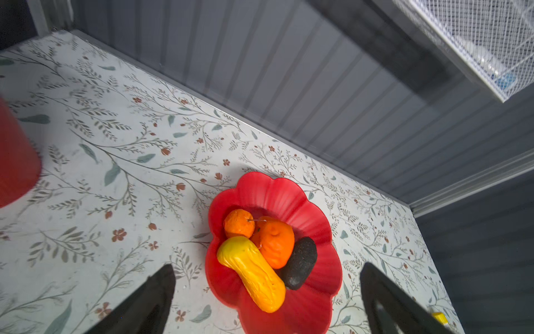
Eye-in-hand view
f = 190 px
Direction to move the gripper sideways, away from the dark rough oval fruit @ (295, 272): left.
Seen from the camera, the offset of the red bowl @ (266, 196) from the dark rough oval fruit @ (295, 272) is 48 mm to the left, 102 mm up and 75 mm forward.
